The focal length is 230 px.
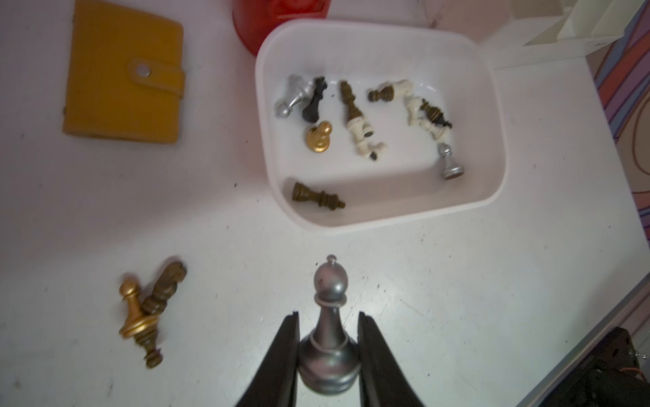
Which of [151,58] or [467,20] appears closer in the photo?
[151,58]

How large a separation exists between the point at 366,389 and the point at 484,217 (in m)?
0.30

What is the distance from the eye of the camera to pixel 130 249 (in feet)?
0.63

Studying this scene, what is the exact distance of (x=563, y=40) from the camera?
0.31 m

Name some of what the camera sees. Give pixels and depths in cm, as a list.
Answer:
- yellow wallet (123,70): 18.7 cm
- storage box (389,187): 26.5 cm

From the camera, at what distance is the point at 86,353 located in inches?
7.03

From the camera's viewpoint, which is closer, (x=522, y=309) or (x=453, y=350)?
(x=453, y=350)

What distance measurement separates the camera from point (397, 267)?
261 mm

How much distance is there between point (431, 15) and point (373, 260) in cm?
31.0

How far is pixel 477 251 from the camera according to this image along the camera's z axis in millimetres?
295

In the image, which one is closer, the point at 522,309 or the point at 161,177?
the point at 161,177

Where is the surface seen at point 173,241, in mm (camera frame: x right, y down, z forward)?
(-135, 34, 201)

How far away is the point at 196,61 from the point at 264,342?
25.9 centimetres

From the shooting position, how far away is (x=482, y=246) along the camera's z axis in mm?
299

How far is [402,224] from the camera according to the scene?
10.52 inches

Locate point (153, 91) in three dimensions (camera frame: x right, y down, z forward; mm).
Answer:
(-147, -86, 192)

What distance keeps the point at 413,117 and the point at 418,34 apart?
0.270 ft

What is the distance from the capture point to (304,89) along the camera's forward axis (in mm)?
225
